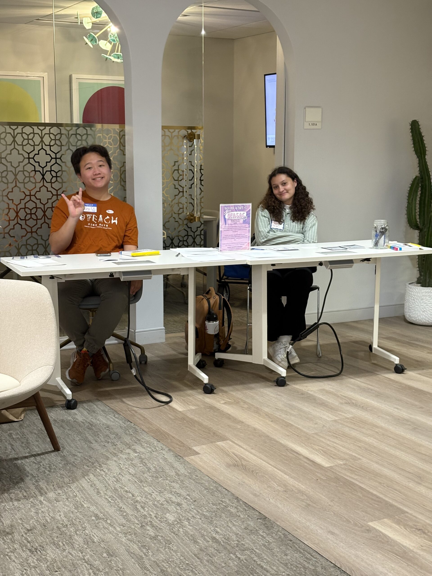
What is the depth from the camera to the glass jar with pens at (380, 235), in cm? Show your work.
Opposite edges: (380, 219), (380, 248)
Real size across the view ≈ 18.1 cm
Size in pixels = 248 - 219 = 29 px
Focal length ≈ 660 px
Depth = focal length · real size / size in pixels = 660 · 18.1 / 29 = 411.9 cm
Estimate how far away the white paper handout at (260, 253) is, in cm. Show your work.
Opposite edges: (236, 253), (282, 253)
Real size across the view ≈ 26.7 cm
Size in pixels = 282 - 236 = 46 px
Depth = focal length · real size / size in pixels = 660 · 26.7 / 46 = 383.1 cm
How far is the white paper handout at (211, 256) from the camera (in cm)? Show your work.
Opposite edges: (179, 253), (236, 259)
Real size across the view ≈ 32.3 cm
Size in pixels = √((236 - 179)² + (259 - 253)²) = 57 px
Depth = focal length · real size / size in pixels = 660 · 32.3 / 57 = 374.0 cm
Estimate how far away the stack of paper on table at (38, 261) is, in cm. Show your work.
Opposite edges: (3, 260), (60, 260)
Real size across the view ≈ 30.4 cm
Size in pixels = 60 - 3 = 57 px
Depth = focal length · real size / size in pixels = 660 · 30.4 / 57 = 352.0 cm
